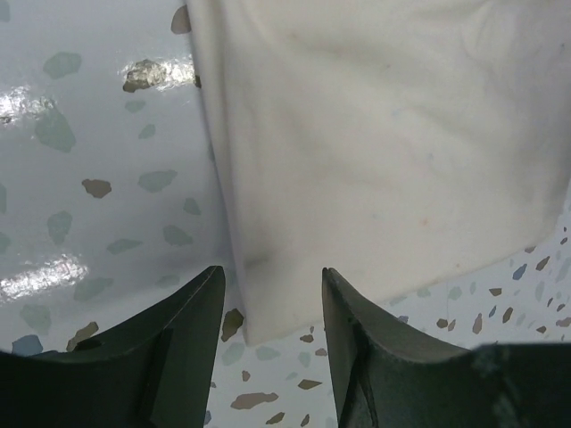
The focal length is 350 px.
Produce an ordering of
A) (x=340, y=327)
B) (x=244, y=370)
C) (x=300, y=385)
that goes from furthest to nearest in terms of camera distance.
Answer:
(x=300, y=385), (x=244, y=370), (x=340, y=327)

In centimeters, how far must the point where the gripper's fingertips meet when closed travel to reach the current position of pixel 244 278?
4.8

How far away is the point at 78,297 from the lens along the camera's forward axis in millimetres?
159

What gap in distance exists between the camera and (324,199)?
0.201 metres

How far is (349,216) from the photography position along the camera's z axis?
0.211 meters

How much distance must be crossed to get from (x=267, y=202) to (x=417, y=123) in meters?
0.107

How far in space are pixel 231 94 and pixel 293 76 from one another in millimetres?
33

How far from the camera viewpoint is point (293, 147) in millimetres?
184

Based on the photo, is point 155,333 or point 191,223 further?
point 191,223

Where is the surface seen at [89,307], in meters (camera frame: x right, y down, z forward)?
(-0.095, 0.043, 0.163)

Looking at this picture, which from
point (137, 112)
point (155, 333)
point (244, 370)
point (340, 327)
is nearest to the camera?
point (155, 333)

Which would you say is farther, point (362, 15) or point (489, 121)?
point (489, 121)

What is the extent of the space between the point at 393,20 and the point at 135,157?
0.152m

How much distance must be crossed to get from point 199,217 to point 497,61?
216mm

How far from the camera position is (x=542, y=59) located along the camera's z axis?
0.801ft

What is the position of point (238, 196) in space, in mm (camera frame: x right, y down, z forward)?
(-27, -10, 178)

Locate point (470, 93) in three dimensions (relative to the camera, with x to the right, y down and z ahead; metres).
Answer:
(0.117, -0.081, 0.225)

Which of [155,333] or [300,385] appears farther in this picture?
[300,385]

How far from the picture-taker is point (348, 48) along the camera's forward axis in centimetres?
18.1

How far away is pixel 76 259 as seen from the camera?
15.5cm

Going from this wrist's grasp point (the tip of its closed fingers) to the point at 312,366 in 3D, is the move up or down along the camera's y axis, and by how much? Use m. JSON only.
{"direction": "down", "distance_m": 0.076}

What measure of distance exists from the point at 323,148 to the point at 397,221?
0.076 m

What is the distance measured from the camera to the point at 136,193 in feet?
0.518

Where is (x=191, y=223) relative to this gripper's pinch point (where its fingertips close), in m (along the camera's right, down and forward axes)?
(-0.041, -0.021, 0.024)

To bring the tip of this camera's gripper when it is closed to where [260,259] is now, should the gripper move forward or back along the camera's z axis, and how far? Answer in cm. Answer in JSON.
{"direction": "forward", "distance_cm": 4.6}

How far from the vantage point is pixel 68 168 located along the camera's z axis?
14.4 centimetres

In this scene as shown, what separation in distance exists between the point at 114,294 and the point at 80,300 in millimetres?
14
